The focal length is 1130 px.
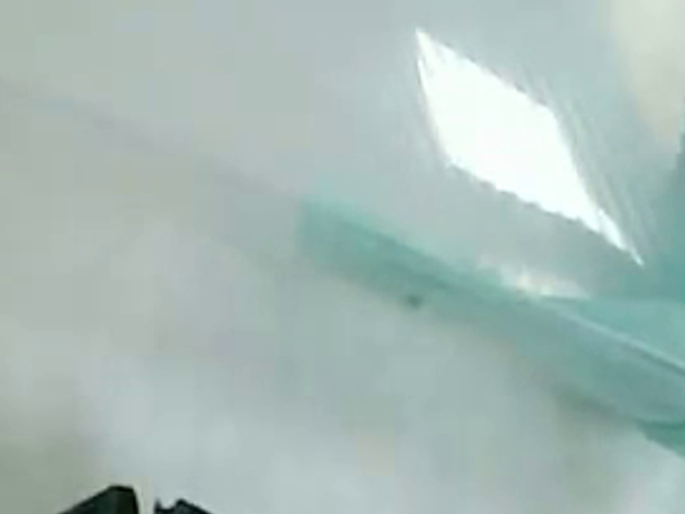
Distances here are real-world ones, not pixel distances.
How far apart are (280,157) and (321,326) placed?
0.025 m

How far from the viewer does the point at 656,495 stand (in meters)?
0.162

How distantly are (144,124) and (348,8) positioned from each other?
0.034 metres

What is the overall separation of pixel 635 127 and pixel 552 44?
0.056ft

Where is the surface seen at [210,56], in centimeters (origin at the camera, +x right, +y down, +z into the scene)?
(-1.9, -2.8, 16.4)

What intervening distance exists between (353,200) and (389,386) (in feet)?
0.088

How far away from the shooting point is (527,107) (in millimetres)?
172

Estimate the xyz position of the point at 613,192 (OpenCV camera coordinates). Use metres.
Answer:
(0.039, -0.009, 0.172)

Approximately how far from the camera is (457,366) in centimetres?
16.1

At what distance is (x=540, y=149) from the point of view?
171 mm

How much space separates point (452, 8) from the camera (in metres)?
0.173

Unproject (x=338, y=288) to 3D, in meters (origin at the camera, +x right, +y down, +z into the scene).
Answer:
(-0.001, 0.004, 0.160)

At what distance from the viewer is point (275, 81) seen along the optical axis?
16.5 centimetres

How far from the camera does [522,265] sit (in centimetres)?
16.6

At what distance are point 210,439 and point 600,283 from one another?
0.198 feet

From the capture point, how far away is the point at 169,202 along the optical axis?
15.8 centimetres

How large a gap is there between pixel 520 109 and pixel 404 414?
4.8 centimetres

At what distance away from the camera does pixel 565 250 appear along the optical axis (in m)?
0.168
